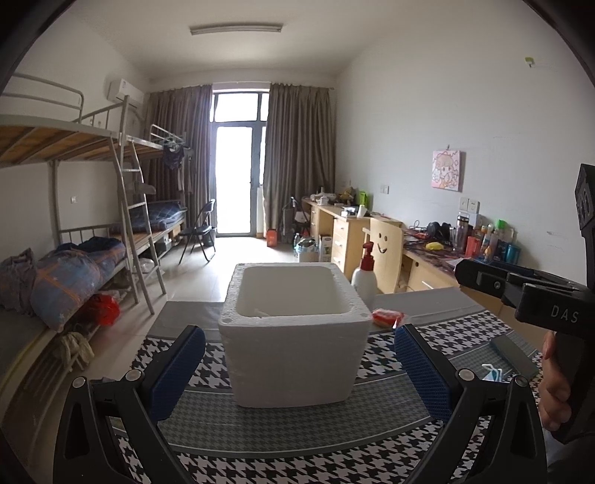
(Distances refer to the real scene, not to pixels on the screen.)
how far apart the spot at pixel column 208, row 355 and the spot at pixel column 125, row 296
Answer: Somewhere around 2.08 metres.
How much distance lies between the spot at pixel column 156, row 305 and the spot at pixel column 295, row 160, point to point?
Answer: Roughly 2.99 metres.
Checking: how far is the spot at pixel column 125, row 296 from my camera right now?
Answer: Looks like 1.76 metres.
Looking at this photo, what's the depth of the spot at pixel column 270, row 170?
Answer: It's roughly 3.52 metres from the lens.
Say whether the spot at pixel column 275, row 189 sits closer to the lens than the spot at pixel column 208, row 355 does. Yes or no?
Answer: no
